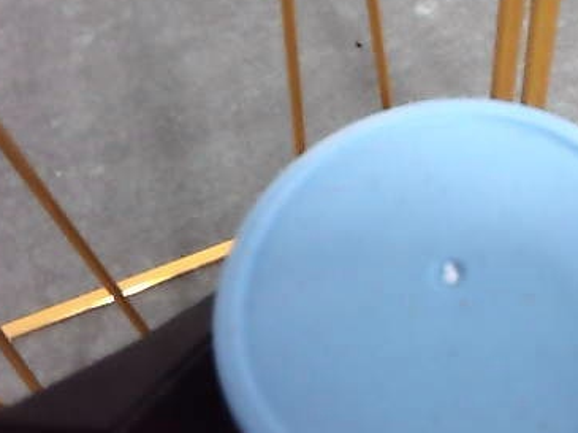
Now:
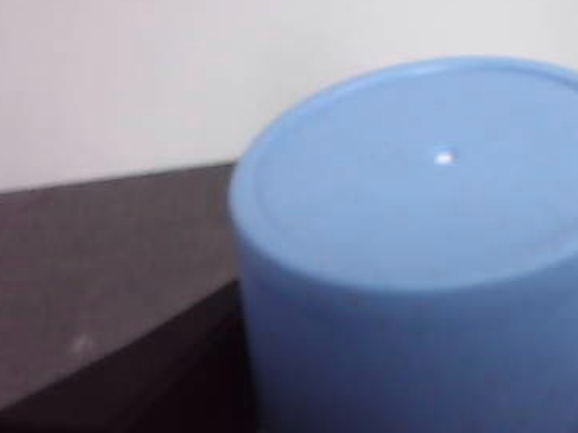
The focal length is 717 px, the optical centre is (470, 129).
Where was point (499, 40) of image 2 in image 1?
out of view
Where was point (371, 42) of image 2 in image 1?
out of view
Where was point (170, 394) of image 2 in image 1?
on the gripper
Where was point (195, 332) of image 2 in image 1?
on the gripper
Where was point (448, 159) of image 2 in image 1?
moved
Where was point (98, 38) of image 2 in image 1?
out of view
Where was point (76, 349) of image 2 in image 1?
out of view
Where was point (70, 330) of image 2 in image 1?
out of view
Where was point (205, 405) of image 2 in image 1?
on the gripper
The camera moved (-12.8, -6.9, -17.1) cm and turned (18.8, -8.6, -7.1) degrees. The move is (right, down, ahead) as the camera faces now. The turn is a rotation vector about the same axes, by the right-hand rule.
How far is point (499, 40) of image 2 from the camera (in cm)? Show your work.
In image 1: out of view, so can't triangulate
Depth ≈ 68.1 cm
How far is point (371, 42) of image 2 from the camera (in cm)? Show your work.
In image 1: out of view, so can't triangulate
Depth ≈ 64.1 cm
